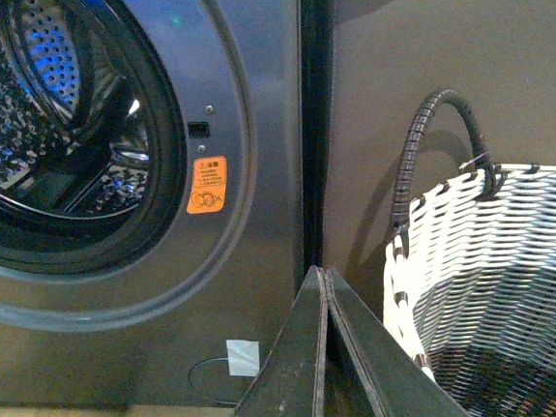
Prompt: What's the spatial distance between the yellow sticker located at [208, 186] and the woven white-grey basket located at [512, 273]?
Response: 31.9 centimeters.

Prompt: Is the yellow sticker's width under 7 centimeters?
Response: Yes.

